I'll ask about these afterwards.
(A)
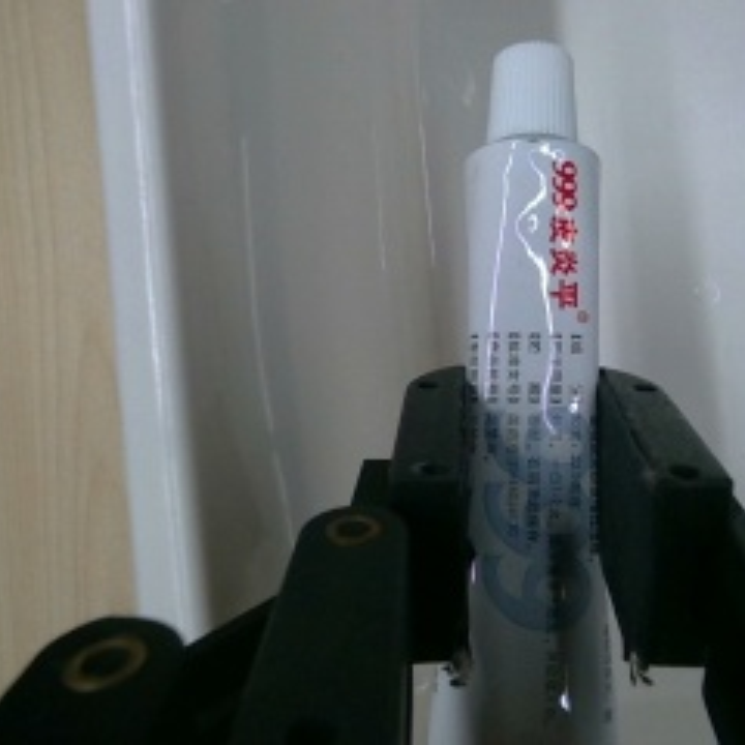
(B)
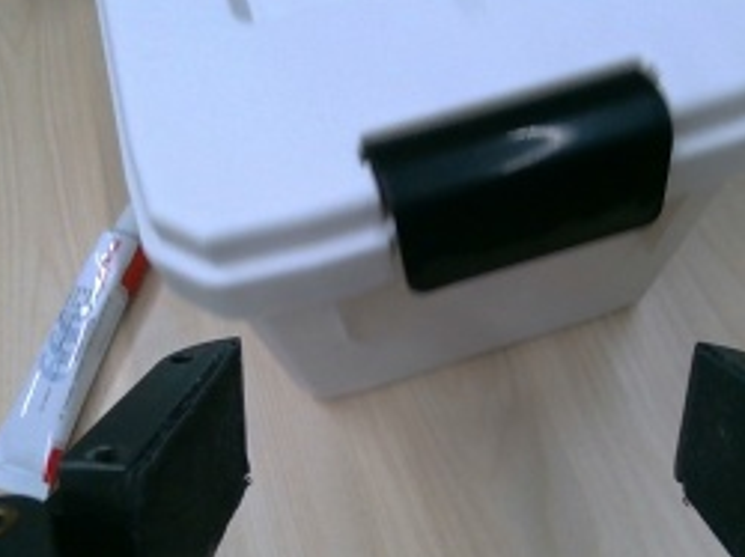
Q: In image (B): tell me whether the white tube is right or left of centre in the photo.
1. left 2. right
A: 1
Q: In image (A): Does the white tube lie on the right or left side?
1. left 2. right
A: 2
